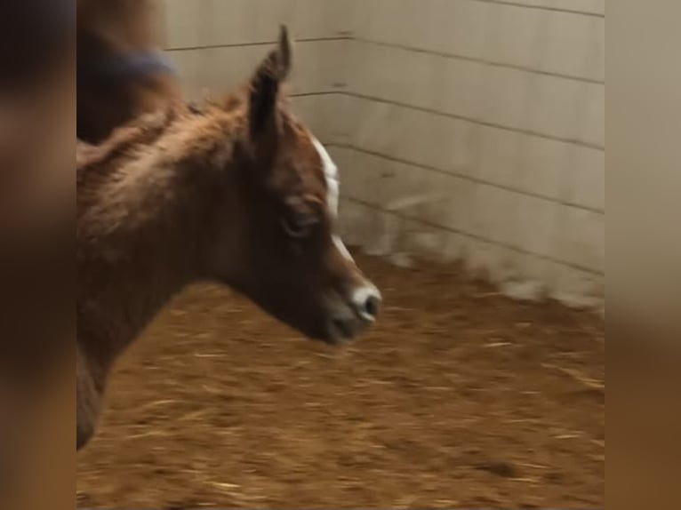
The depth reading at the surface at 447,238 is 8.3 feet.
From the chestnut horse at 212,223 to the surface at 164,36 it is 0.8 feet.
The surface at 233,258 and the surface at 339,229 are 0.5 feet apart.
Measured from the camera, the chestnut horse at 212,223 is 7.1 feet away.
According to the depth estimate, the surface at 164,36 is 7.1 feet from the camera.
